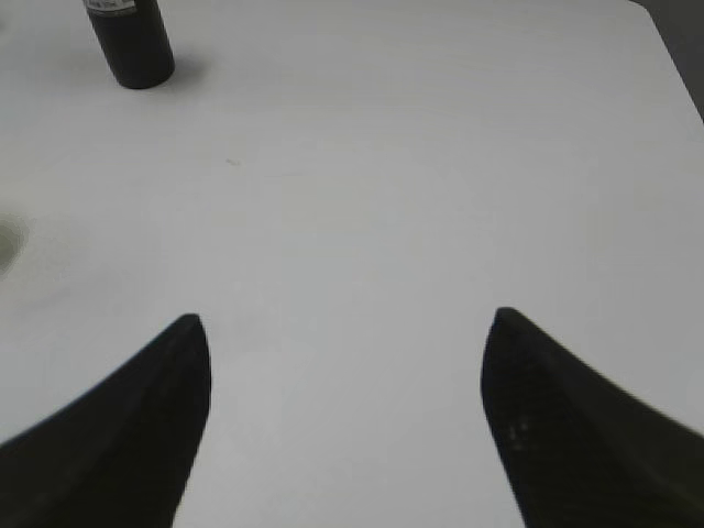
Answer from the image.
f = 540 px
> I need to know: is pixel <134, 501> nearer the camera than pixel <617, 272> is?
yes
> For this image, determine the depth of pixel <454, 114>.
48.1 cm
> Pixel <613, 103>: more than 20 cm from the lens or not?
yes
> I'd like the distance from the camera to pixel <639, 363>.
33.6 cm
